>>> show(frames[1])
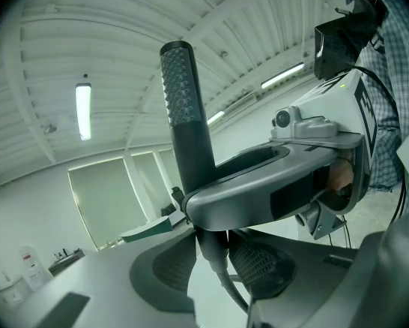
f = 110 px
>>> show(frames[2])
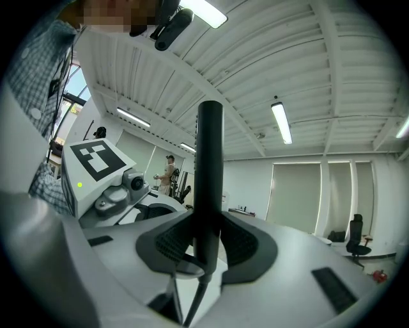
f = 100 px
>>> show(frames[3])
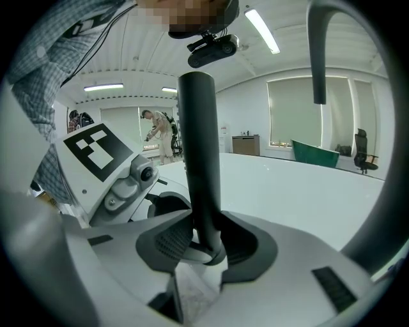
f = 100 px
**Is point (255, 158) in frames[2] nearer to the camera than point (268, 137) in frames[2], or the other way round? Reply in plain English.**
Closer: point (268, 137) in frames[2]

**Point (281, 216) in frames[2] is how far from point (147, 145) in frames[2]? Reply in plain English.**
The distance is about 6.12 m.

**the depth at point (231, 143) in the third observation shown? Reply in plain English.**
3.92 m or so.

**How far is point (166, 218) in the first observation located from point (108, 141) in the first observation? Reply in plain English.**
roughly 2.56 m

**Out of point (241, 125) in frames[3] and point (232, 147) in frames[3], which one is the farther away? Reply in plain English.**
Point (232, 147) in frames[3] sits farther back.

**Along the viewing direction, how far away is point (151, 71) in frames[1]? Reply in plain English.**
Roughly 1.40 m from the viewpoint.

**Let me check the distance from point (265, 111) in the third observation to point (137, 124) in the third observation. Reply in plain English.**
5.24 m or so.

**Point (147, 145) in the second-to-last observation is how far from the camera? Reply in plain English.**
About 4.25 m from the camera.

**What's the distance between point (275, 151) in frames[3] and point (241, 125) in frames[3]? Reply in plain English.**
1.52 m or so.

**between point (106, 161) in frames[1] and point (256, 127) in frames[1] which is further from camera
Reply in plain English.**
Point (256, 127) in frames[1] is further.

